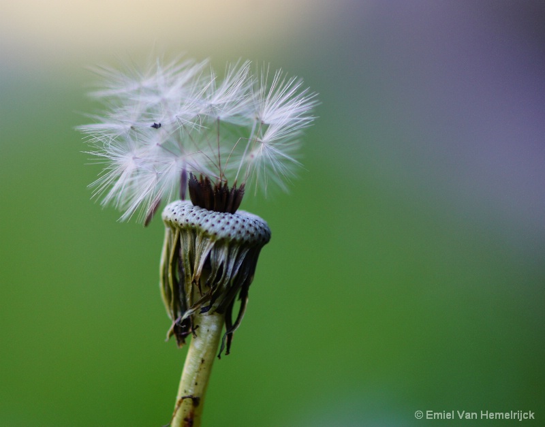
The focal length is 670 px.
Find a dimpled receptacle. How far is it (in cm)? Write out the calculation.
Pixel: (208, 264)
Endpoints: (181, 344), (219, 212)
Apparent size = √((219 − 181)² + (344 − 212)²) = 137 px
True size ≈ 1.7 cm
Depth = focal length × true size / apparent size = 670 × 1.7 / 137 = 8.3 cm
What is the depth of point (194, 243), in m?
0.082
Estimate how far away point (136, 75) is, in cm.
9.9
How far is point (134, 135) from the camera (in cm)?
9.3
